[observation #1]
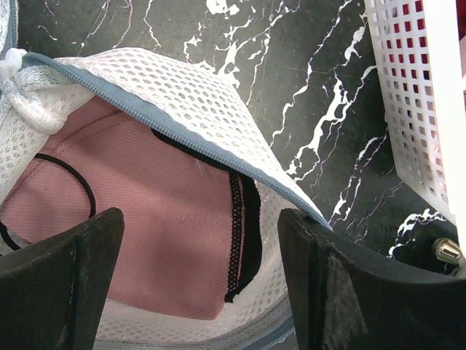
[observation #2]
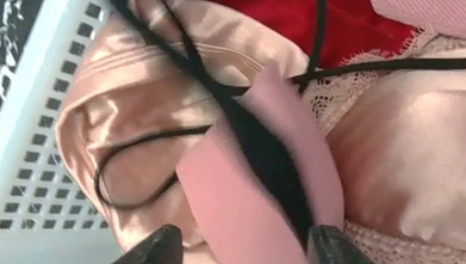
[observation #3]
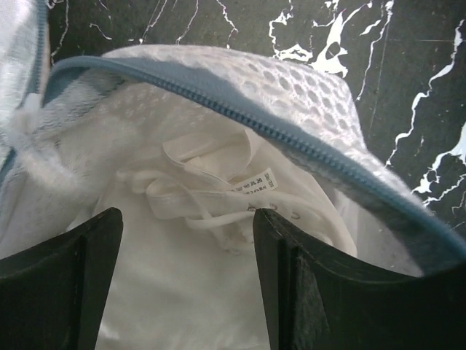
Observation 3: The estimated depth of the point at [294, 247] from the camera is 3.7 in.
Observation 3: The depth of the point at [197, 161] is 6.2 in.
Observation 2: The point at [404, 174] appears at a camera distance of 7.9 in.
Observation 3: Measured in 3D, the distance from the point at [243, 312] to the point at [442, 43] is 7.3 in.
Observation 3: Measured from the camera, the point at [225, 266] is 6.9 in away.
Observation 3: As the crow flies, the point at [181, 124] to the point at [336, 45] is 3.9 in.
